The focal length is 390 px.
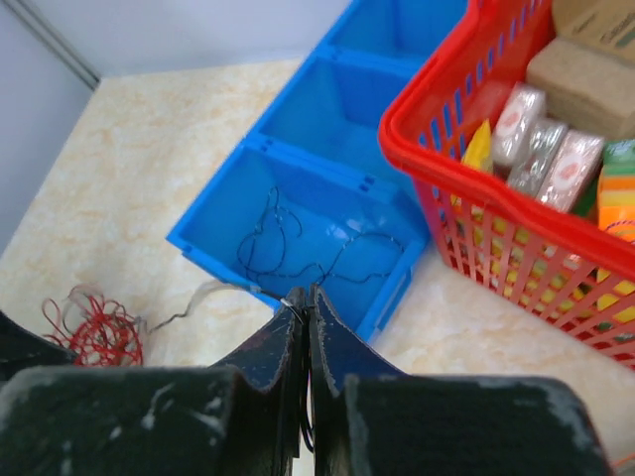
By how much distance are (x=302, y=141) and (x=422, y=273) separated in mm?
235

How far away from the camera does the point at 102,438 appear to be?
0.099ft

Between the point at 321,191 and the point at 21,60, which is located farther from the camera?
the point at 21,60

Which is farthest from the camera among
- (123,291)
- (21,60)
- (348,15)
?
(21,60)

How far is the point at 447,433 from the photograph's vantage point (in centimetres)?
3.1

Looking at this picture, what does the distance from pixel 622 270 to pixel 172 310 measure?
48.5 cm

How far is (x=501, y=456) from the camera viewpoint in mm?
30

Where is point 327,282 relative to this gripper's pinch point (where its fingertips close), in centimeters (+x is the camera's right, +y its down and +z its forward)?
(1.6, 2.9, 32.0)

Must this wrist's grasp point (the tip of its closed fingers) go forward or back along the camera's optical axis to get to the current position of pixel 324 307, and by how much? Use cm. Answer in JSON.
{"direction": "back", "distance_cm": 3.2}

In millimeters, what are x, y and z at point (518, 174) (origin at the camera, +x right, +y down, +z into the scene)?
(183, -61, 352)

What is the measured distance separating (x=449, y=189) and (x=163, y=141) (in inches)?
22.92

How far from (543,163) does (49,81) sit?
89.0 centimetres

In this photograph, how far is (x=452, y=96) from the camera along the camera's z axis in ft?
0.931

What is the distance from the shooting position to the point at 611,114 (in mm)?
314

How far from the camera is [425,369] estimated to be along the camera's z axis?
401mm

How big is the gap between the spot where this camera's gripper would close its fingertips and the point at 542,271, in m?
0.218

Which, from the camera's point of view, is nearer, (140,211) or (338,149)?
(338,149)

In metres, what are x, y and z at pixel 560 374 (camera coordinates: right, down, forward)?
(0.231, 0.127, 0.365)

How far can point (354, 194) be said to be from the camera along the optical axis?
397 millimetres

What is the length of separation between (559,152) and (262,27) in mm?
522

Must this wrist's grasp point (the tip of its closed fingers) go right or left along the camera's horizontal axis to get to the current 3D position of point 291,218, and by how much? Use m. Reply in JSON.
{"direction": "left", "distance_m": 0.031}

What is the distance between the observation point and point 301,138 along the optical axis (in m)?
0.521

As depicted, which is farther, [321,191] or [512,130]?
[321,191]

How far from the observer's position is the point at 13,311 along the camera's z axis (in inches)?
23.59

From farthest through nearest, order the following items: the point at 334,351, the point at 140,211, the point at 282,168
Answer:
the point at 140,211, the point at 282,168, the point at 334,351

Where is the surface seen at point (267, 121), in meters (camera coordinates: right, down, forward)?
(-0.060, -0.144, 0.467)

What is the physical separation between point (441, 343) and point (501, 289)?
8.4 centimetres
